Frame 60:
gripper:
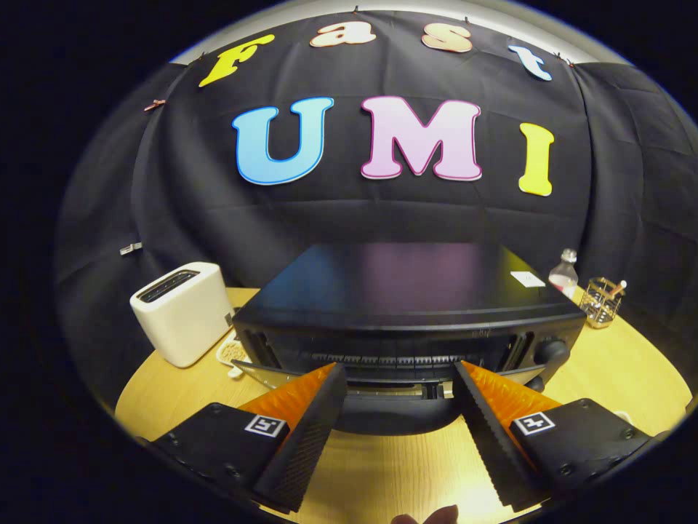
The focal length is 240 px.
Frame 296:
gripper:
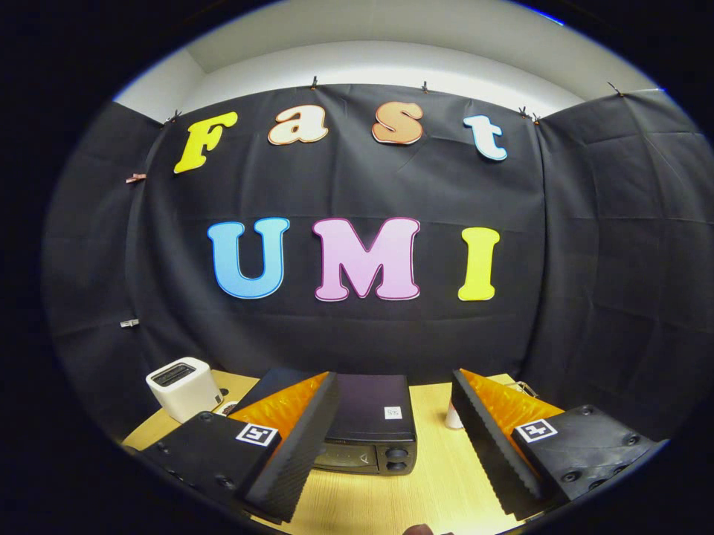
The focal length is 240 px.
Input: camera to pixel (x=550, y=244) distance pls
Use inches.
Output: approximately 31.9 inches
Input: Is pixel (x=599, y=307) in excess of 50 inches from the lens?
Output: no
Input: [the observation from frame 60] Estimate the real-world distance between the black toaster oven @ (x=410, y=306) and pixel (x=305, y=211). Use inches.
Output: approximately 22.5 inches
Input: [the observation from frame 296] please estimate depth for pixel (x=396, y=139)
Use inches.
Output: approximately 32.2 inches
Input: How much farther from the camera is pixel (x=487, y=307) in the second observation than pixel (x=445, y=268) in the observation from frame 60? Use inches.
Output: 22.8 inches
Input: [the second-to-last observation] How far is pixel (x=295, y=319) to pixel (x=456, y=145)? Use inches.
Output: approximately 26.8 inches
